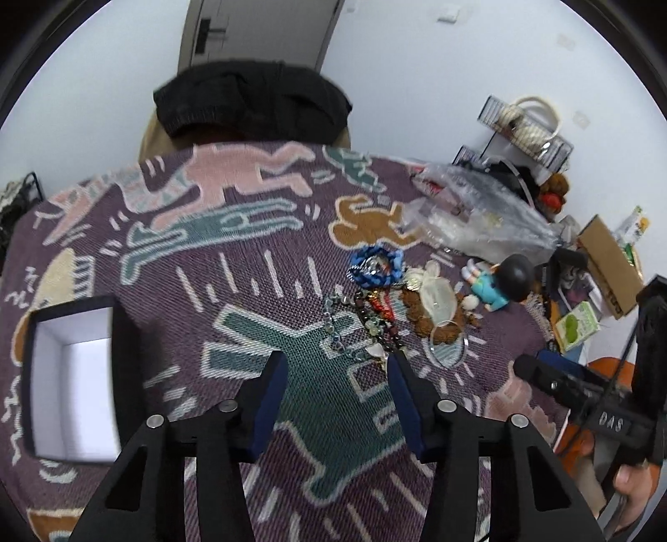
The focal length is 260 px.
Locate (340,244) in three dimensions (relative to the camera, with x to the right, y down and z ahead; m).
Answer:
(0.006, -0.053, 0.302)

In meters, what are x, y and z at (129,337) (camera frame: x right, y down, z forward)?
(-0.152, 0.035, 0.141)

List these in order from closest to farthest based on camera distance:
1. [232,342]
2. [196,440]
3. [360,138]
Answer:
[196,440]
[232,342]
[360,138]

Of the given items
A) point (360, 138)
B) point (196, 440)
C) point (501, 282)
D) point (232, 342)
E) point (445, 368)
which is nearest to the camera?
point (196, 440)

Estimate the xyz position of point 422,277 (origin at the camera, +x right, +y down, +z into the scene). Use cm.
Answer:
(9.6, -1.4, 27.3)

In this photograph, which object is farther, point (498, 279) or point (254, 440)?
point (498, 279)

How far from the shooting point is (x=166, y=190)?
0.927 feet

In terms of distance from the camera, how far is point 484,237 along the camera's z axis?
298mm

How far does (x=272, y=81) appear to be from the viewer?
1.413ft

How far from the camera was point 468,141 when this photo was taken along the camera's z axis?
0.701m

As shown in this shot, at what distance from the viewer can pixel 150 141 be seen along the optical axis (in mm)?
360

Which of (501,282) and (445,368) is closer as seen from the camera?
(445,368)

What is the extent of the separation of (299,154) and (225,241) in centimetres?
21.6

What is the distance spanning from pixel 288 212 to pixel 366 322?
6.95 inches

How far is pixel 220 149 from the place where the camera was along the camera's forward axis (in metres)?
0.311

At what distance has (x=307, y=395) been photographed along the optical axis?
0.188 metres

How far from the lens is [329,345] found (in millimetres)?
220

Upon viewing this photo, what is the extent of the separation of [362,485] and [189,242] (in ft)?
0.924

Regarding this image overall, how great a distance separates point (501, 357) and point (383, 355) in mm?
164

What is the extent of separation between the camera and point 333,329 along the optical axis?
0.736 feet

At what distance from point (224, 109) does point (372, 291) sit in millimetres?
480

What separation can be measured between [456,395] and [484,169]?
43.8 cm

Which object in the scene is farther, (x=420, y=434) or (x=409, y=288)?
(x=409, y=288)
